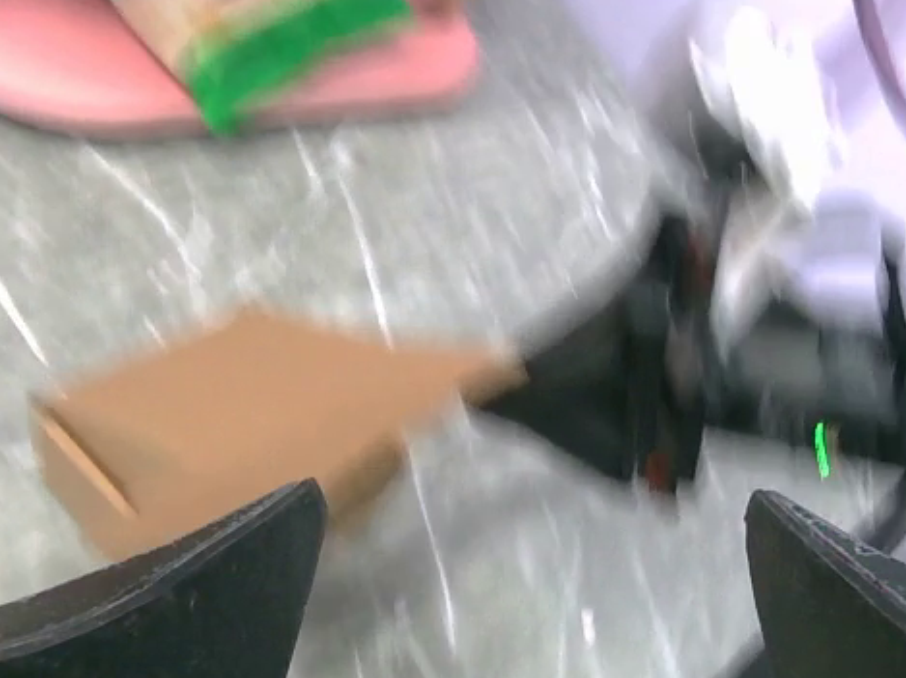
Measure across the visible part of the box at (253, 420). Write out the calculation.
True size ≈ 19.7 cm
Opposite edges: (41, 462), (519, 369)
Size in the image = √((519 - 41)² + (462 - 369)²) = 487 px
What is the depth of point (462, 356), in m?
0.293
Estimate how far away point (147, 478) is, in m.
0.259
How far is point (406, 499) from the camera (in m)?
0.411
